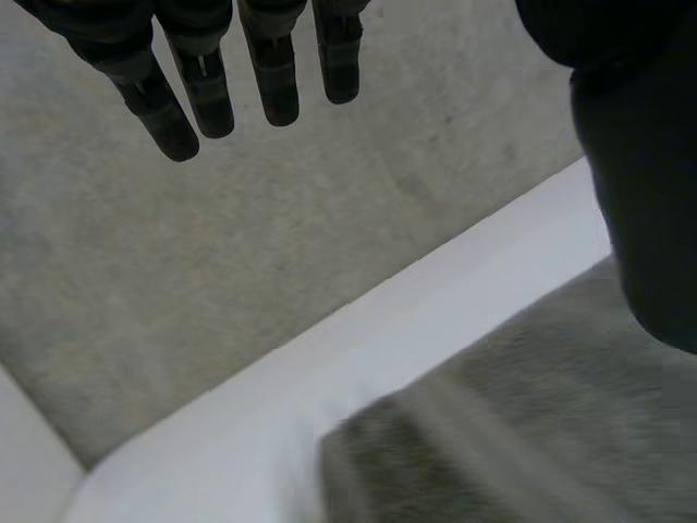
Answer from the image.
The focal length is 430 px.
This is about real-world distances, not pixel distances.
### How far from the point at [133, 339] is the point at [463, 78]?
distance from the point at [463, 78] to the point at [133, 339] is roughly 24.6 inches

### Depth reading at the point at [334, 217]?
Seen from the camera, the point at [334, 217] lies at a depth of 25.1 inches.

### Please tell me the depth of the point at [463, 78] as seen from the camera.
The point at [463, 78] lies at roughly 26.6 inches from the camera.

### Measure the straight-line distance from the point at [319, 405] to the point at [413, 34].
A straight line from the point at [319, 405] to the point at [413, 34] would be 22.1 inches long.

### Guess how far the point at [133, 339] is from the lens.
From the lens, the point at [133, 339] is about 22.7 inches away.

